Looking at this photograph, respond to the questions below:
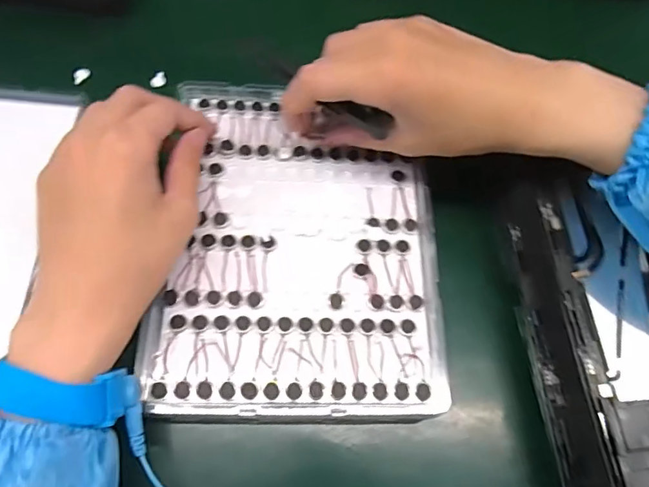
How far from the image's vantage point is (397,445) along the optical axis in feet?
0.934

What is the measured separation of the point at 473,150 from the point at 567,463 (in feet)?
0.589

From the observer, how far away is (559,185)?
29.5cm

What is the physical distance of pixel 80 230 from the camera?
0.229 m

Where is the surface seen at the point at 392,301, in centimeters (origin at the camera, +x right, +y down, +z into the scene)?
(4.1, 3.5, 28.8)

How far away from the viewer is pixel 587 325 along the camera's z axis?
0.861ft

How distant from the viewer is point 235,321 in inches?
10.89

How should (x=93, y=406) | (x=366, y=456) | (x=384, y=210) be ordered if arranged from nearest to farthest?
(x=93, y=406)
(x=366, y=456)
(x=384, y=210)

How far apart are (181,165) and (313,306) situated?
0.366ft

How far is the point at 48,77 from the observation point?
41.4cm

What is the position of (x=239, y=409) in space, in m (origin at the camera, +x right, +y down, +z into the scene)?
(-0.046, 0.088, 0.257)

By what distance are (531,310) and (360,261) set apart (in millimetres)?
108

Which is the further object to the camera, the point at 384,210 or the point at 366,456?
the point at 384,210

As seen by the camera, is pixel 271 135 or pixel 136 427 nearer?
pixel 136 427

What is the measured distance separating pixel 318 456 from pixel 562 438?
5.38 inches

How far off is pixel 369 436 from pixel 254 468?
0.069m

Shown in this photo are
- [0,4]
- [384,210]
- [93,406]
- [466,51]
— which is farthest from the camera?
[0,4]

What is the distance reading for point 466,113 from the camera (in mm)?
260

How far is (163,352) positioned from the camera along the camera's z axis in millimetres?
265

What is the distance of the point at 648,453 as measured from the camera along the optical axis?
238 mm

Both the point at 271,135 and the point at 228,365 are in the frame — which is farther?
the point at 271,135

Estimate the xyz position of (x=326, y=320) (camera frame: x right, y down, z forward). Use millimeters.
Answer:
(1, 45, 281)
